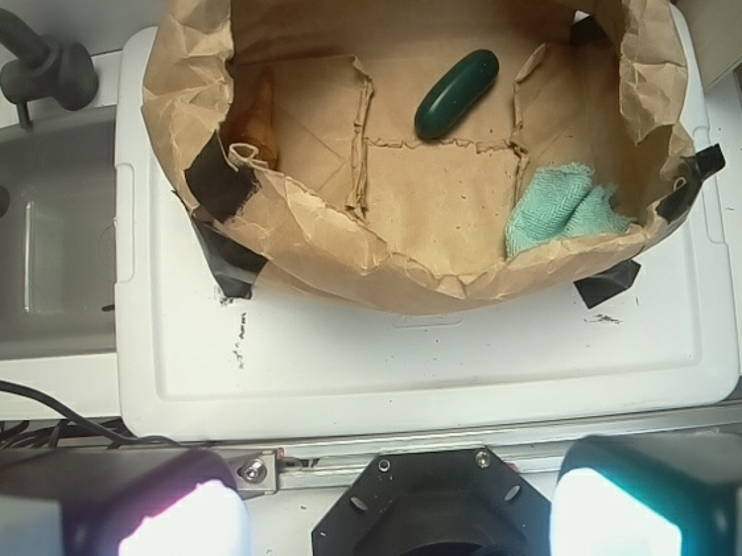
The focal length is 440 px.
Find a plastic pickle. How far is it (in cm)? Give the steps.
Pixel: (457, 95)
Edges: (417, 136), (493, 53)
Size in pixels = √((493 − 417)² + (136 − 53)²) = 113 px
Real size ≈ 7.3 cm
Distance from the camera = focal length × real size / size in pixels = 440 × 7.3 / 113 = 28.4 cm
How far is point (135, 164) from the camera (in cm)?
29.0
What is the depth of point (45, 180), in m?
0.297
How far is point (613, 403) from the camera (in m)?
0.279
